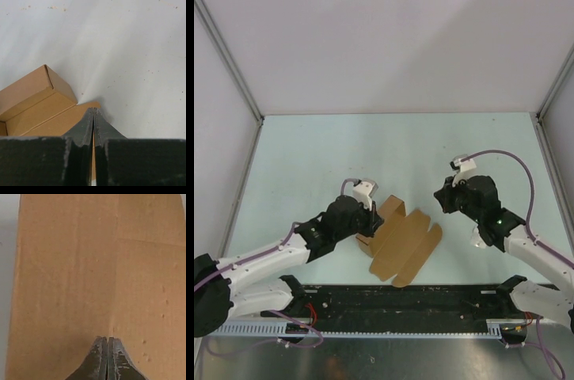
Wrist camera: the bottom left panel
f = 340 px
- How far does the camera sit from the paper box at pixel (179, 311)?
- 27.8 cm
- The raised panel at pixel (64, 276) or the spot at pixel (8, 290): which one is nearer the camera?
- The raised panel at pixel (64, 276)
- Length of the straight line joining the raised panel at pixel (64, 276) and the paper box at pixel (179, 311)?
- 14.3 cm
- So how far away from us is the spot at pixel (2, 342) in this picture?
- 24.0 cm
